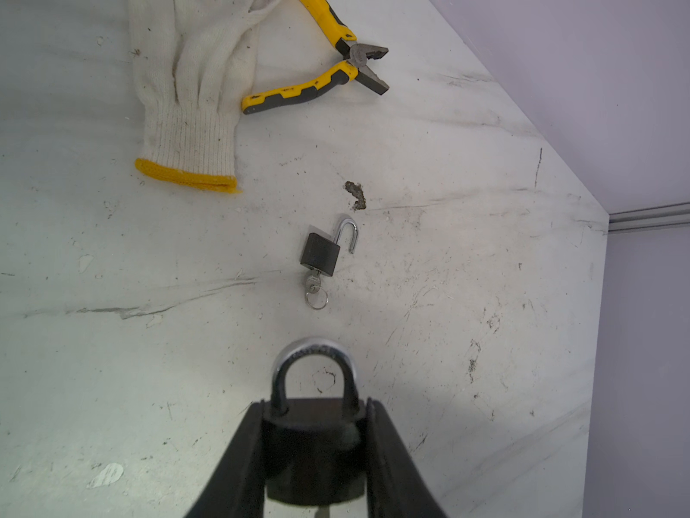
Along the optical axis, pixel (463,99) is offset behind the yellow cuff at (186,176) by 20.4 cm.
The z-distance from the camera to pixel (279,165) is 25.2 cm.
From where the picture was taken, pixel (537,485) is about 45.4 cm away.
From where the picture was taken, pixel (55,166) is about 16.7 cm away.
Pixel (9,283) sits 15.3 cm from the camera.
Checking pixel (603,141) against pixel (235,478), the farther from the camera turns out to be pixel (603,141).
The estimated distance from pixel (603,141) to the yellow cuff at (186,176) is 64.4 cm.
